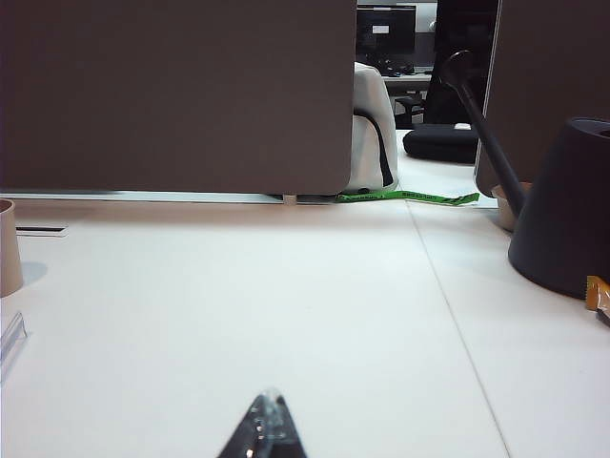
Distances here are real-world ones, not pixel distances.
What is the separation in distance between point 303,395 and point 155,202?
0.513 m

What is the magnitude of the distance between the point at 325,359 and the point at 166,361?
0.136 metres

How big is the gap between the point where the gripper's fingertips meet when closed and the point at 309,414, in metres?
0.242

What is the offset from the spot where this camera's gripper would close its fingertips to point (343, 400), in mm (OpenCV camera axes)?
(34, 94, 234)

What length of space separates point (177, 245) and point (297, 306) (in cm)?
22.1

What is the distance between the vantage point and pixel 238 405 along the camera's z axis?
326 millimetres

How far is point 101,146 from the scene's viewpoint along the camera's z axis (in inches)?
27.64

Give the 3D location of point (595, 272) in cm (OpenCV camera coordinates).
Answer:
(29.0, 4.5, 44.3)

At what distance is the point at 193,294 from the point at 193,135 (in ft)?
1.026

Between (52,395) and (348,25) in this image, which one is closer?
(52,395)

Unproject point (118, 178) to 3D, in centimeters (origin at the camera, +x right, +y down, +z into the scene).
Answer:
(-31.9, -8.1, 72.5)

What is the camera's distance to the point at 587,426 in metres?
0.306

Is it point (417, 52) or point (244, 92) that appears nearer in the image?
point (244, 92)

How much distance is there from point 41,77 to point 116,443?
594 mm

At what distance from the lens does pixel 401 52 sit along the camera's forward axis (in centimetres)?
386.5

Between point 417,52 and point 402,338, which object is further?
point 417,52

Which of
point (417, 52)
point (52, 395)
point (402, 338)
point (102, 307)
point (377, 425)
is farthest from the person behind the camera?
point (417, 52)

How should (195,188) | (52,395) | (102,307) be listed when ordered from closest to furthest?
(52,395)
(102,307)
(195,188)

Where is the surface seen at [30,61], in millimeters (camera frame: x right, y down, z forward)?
(-422, -250, 652)

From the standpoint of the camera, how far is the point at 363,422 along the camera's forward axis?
31.0 cm

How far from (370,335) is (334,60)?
1.347 ft

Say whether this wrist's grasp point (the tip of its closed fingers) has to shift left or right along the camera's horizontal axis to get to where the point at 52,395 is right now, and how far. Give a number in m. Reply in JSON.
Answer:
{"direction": "left", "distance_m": 0.189}

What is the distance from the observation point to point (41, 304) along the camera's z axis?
45.1 cm

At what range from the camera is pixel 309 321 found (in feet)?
1.393

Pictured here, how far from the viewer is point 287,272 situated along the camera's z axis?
51.6cm

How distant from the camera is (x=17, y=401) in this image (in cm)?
32.7

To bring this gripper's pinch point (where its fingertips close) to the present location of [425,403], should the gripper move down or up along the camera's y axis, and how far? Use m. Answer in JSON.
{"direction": "down", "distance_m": 0.095}
